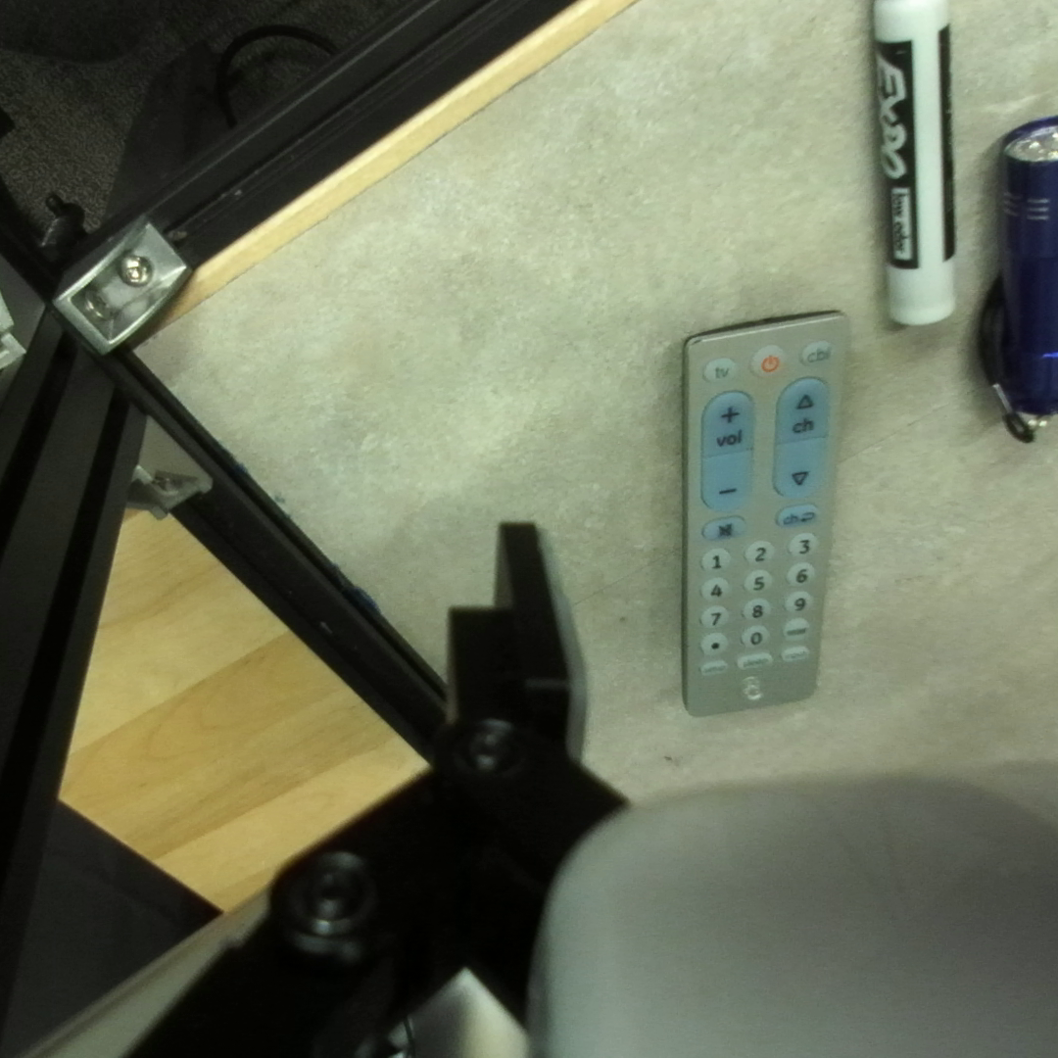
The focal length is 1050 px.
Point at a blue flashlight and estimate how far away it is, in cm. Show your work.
Position in the image: (1036, 317)
Endpoints: (1030, 439), (1054, 117)
Size in the image = √((1054 − 1030)² + (439 − 117)²) = 323 px
True size ≈ 9.7 cm
Depth = focal length × true size ÷ size in the image = 1050 × 9.7 ÷ 323 = 31.5 cm
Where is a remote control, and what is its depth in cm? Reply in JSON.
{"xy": [762, 365], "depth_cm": 30.7}
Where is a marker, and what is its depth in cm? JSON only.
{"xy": [919, 112], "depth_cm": 26.9}
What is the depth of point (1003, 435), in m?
0.356
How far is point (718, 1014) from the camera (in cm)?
6.6
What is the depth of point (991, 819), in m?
0.077
